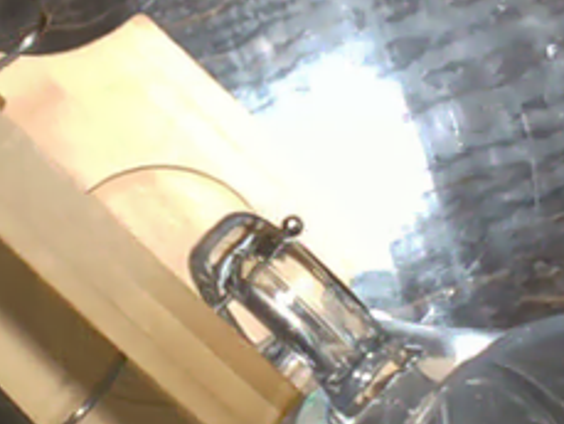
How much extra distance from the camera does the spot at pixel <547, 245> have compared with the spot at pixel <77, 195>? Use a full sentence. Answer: Relative to the spot at pixel <77, 195>, the spot at pixel <547, 245> is further back by 213 millimeters.
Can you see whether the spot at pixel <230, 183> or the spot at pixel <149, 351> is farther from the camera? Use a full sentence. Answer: Comparing how far the spot at pixel <230, 183> and the spot at pixel <149, 351> are from the camera, the farther is the spot at pixel <230, 183>.
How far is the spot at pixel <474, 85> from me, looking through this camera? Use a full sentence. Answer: The camera is separated from the spot at pixel <474, 85> by 462 millimeters.
